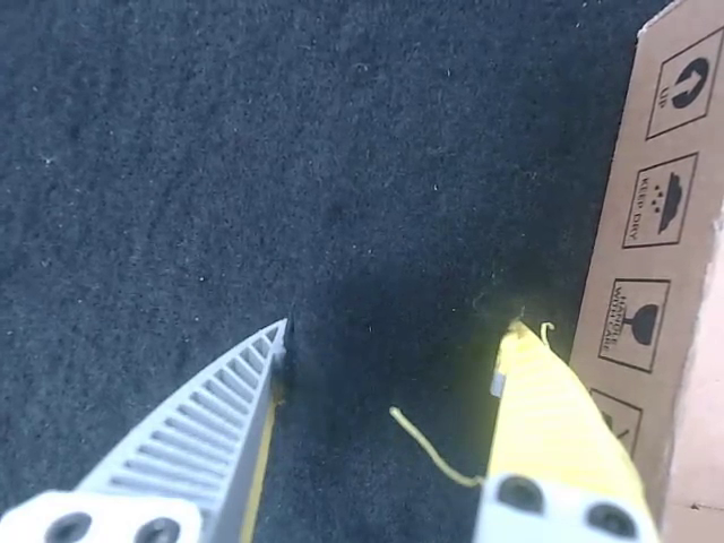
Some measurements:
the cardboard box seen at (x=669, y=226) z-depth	12.3 cm
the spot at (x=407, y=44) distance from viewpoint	15.7 cm
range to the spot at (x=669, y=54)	14.0 cm
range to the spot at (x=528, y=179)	15.9 cm
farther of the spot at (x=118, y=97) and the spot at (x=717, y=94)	the spot at (x=118, y=97)
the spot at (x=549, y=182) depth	16.0 cm
